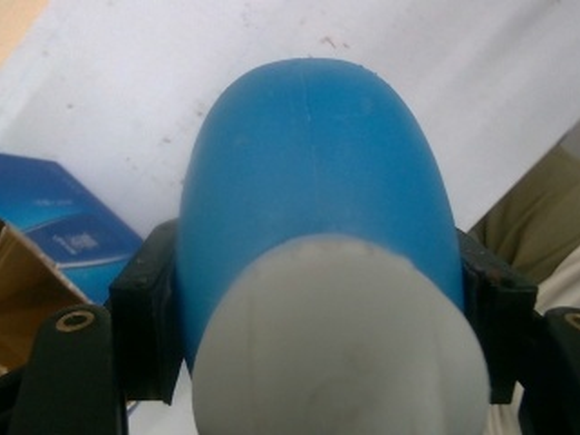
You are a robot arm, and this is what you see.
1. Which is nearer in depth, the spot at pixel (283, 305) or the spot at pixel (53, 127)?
spot at pixel (283, 305)
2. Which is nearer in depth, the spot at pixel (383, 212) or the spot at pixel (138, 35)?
spot at pixel (383, 212)
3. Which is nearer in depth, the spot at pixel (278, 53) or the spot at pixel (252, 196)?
spot at pixel (252, 196)
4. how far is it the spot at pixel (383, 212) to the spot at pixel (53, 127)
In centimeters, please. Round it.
47
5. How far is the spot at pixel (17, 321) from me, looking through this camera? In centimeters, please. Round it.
33
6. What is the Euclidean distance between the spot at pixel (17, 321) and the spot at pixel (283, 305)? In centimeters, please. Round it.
37
